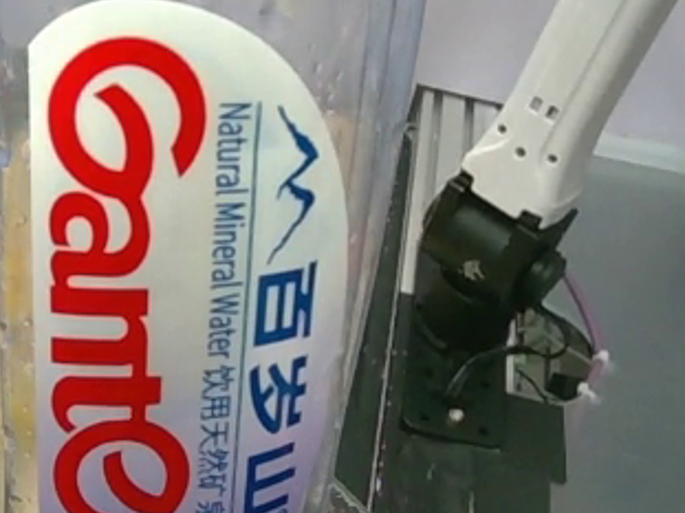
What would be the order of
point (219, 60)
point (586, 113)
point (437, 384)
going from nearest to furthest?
point (219, 60) → point (586, 113) → point (437, 384)

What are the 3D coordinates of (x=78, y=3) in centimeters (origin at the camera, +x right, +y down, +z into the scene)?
(-1.9, -1.8, 6.7)

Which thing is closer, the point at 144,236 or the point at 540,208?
the point at 144,236

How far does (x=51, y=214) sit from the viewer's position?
0.236 ft

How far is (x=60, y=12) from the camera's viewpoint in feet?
0.219

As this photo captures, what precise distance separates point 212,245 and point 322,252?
1.1 centimetres

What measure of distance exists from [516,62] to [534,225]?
34.5cm

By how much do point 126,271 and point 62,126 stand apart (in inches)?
0.49

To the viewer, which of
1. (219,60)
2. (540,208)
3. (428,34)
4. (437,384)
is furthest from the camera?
(428,34)

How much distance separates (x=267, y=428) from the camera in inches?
3.34

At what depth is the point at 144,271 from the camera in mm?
74

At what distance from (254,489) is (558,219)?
545 mm

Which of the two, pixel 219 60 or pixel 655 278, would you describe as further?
pixel 655 278

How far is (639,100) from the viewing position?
0.920 meters

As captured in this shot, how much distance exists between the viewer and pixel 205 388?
80 millimetres

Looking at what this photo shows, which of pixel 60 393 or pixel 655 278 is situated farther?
pixel 655 278

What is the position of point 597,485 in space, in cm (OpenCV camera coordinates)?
(16.5, 15.2, 65.7)

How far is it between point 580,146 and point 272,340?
522 millimetres

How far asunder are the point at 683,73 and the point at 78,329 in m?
0.895

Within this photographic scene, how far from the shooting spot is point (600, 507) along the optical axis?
0.646m

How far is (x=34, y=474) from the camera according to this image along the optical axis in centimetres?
8.1

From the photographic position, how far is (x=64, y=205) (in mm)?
72

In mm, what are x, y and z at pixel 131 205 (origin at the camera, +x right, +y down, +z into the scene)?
(-16, -4, 72)
